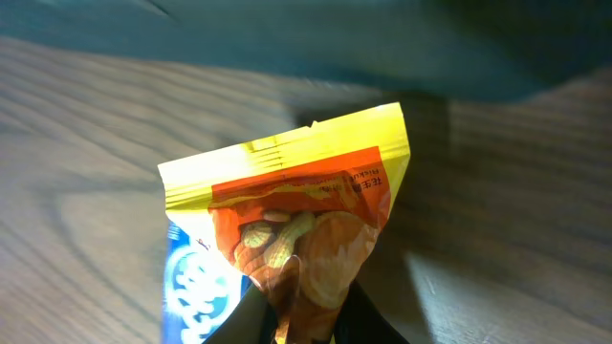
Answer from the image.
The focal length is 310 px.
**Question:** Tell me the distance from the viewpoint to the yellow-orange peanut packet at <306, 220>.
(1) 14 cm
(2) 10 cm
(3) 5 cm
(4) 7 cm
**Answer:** 4

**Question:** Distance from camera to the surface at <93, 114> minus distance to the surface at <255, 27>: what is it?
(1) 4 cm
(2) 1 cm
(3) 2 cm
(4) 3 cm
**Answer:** 1

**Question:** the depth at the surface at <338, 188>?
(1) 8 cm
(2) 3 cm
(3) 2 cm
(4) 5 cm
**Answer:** 1

